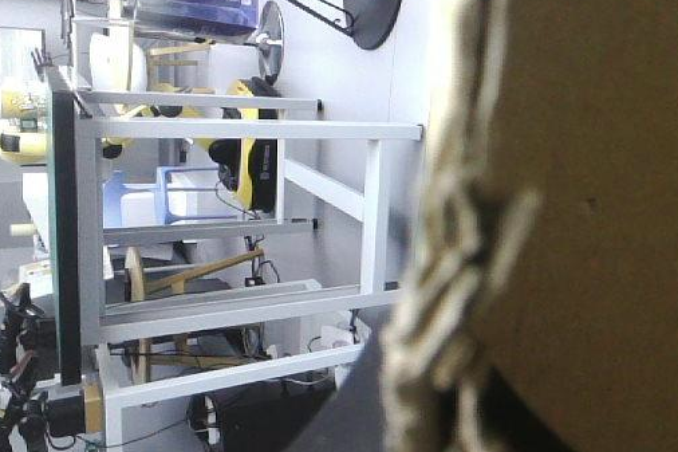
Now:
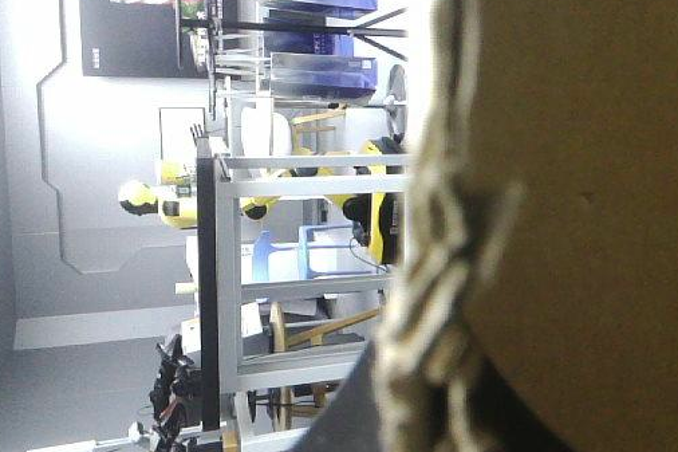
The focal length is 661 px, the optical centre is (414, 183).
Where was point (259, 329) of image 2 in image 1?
[110, 274]
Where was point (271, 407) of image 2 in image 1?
[128, 356]
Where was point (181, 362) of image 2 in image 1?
[29, 312]
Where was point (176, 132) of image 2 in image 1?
[13, 56]
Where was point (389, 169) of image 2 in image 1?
[261, 113]
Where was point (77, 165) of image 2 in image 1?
out of view
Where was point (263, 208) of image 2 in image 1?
[119, 147]
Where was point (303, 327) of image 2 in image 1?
[162, 273]
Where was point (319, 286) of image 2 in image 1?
[181, 231]
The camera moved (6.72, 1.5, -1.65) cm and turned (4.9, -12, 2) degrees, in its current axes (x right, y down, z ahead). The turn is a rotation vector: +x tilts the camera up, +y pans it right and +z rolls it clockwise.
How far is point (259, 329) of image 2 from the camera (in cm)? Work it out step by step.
Same point in image 1: (110, 274)
Lens distortion: small
Corrected for the turn = (110, 274) rotated by (-4.9, 12, -2) degrees = (266, 332)
Disparity in x = 266 − 259 = 7 px, too small to triangulate
Estimated depth ≈ 357.4 cm
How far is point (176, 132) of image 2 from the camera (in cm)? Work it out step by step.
Same point in image 1: (13, 56)
Lens distortion: small
Corrected for the turn = (13, 56) rotated by (-4.9, 12, -2) degrees = (184, 133)
Disparity in x = 184 − 176 = 8 px, too small to triangulate
Estimated depth ≈ 548.1 cm
